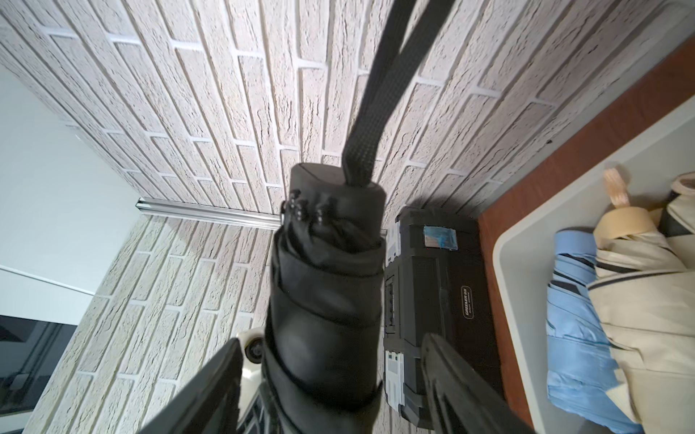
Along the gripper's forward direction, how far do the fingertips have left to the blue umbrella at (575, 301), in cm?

10.7

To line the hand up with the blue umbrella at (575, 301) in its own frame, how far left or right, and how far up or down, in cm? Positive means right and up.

+22.1, -8.1

